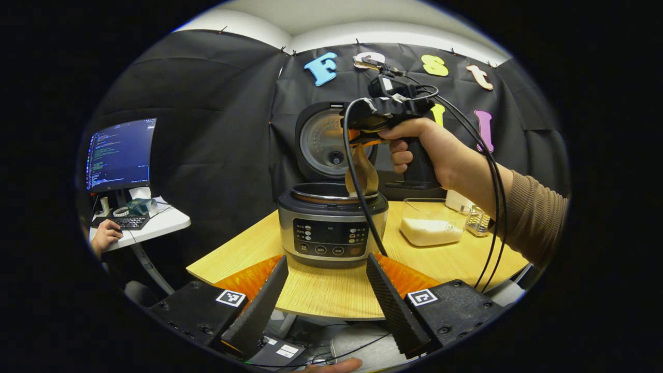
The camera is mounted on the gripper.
> Would you say the rice cooker at column 332, row 223 is behind the surface at column 445, row 176, depth-wise, from the camera's view? Answer yes or no.
yes
> Would you say the surface at column 200, row 226 is behind the surface at column 299, row 280, depth-wise, from the camera's view? Answer yes or no.
yes
> Would you say the surface at column 339, row 292 is behind the surface at column 204, row 210, depth-wise, from the camera's view? Answer yes or no.
no
> What's the camera's distance to the surface at column 377, row 155? Roughly is fine. Answer in a sentence.
It's about 33 in away.
> Depth of the surface at column 238, row 145 from the viewer? Roughly is fine. Tell me briefly.
32 in from the camera.
> Distance between the surface at column 238, row 145 and the rice cooker at column 332, row 223 please
Roughly is fine. Tell me briefly.
Around 33 in.
> What is the distance between the surface at column 445, row 176 and the surface at column 204, row 210, measured point to point? Roughly is fine. Tell me briefly.
Close to 40 in.
> How far off is the surface at column 299, row 280 from the surface at column 377, row 155? Roughly is fine. Answer in a sentence.
I'd say 30 in.
